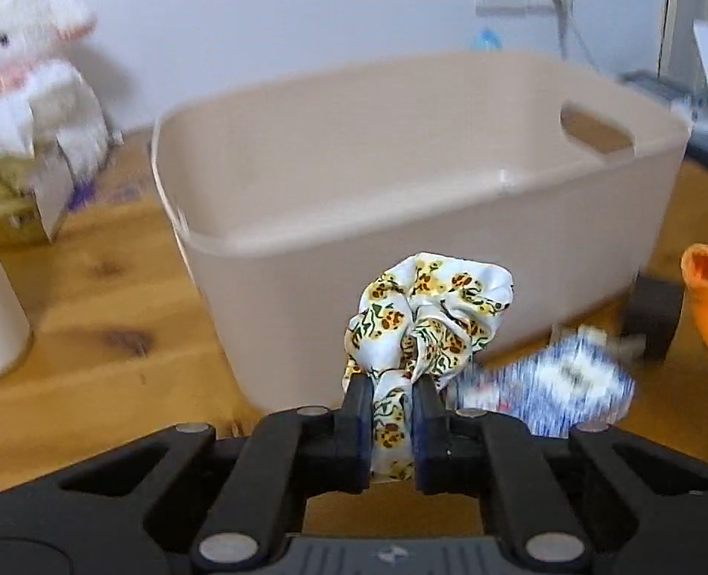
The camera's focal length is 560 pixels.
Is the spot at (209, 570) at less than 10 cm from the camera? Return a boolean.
true
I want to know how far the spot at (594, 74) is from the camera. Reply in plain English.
The depth is 35.2 cm.
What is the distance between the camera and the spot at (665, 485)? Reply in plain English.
The depth is 7.8 cm.
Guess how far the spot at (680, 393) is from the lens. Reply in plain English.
Roughly 27.3 cm.
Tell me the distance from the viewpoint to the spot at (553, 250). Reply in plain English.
Roughly 26.2 cm.
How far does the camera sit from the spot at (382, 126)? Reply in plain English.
Around 41.1 cm.
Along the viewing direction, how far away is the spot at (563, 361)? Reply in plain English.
It's 27.3 cm away.
